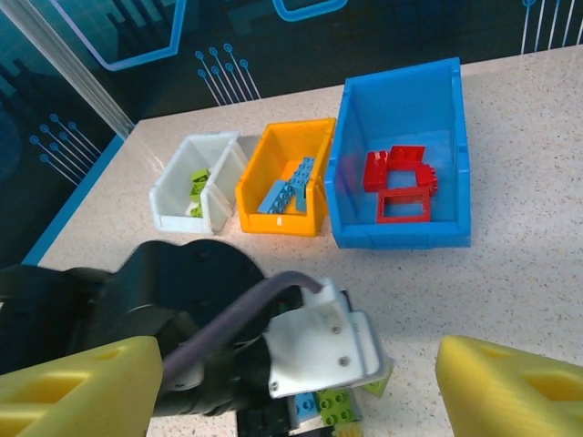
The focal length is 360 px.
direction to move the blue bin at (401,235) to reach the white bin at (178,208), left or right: left
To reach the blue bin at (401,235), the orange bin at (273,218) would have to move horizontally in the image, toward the right.
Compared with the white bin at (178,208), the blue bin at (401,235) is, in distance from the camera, closer.
